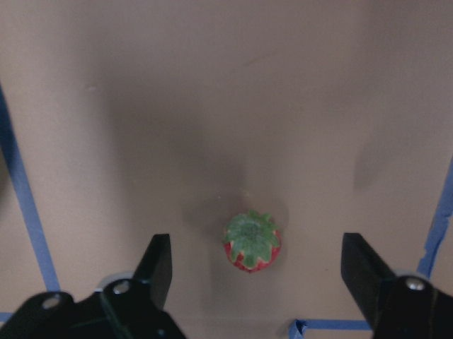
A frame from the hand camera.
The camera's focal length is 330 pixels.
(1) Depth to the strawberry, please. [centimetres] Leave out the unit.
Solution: 17.0
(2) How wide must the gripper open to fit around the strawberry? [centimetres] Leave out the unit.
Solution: 3.0
